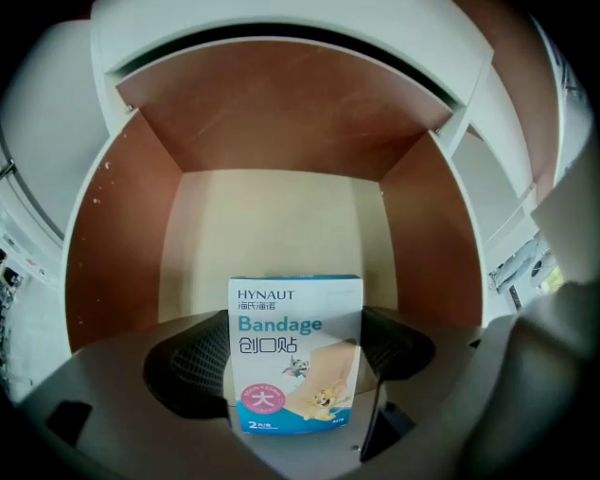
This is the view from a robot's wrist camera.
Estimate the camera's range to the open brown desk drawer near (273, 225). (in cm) about 13.7 cm
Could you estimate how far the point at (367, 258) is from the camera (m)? about 0.139 m
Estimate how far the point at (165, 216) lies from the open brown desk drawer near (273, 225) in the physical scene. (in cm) about 12.8 cm
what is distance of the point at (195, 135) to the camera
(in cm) about 10.0 cm
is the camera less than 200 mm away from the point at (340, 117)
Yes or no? yes
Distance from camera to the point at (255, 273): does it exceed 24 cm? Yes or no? no
